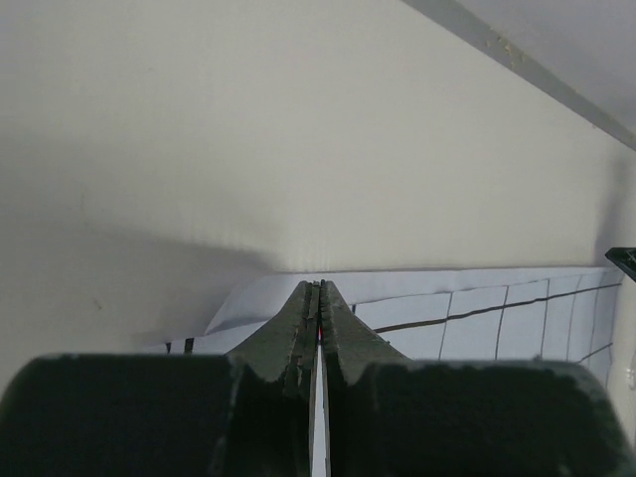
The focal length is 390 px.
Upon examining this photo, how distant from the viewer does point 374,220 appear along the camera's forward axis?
201mm

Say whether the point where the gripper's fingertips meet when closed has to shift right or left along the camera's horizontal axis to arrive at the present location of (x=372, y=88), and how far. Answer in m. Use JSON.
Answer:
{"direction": "right", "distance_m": 0.027}

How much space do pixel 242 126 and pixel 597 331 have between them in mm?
518

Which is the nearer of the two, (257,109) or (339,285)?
(257,109)

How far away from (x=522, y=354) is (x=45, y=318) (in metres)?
0.34

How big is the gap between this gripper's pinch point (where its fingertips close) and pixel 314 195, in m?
0.05

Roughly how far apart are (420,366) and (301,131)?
14.8 centimetres

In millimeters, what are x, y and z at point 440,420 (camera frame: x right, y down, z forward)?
(9, 14, 30)

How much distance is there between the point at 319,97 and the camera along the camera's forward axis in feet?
0.57

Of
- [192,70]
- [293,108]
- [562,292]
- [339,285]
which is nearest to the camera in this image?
[192,70]

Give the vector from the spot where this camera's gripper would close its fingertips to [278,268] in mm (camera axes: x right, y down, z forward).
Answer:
(-17, -7, 17)

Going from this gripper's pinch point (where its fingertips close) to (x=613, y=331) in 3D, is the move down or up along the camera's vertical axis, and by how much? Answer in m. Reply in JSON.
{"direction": "down", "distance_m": 0.103}

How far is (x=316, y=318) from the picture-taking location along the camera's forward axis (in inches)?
4.05

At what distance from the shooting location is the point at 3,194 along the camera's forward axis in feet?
0.35

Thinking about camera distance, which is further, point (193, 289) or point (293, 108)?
point (293, 108)

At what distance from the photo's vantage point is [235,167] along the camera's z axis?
15.0 centimetres

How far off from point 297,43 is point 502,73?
0.18 meters

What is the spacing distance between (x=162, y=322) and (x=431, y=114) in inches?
7.12

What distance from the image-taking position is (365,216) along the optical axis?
197 millimetres

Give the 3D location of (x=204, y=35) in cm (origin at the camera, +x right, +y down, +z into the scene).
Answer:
(-4.1, -7.4, 13.8)

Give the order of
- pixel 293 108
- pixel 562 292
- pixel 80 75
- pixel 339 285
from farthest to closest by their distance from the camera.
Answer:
1. pixel 562 292
2. pixel 339 285
3. pixel 293 108
4. pixel 80 75

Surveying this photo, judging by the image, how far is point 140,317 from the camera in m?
0.13

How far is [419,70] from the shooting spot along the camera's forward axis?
21.5 cm

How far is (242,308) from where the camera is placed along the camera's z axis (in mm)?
156

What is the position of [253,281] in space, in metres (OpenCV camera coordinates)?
(-0.026, 0.016, 0.159)

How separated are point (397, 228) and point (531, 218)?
170 millimetres

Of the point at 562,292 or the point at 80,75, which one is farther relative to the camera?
the point at 562,292
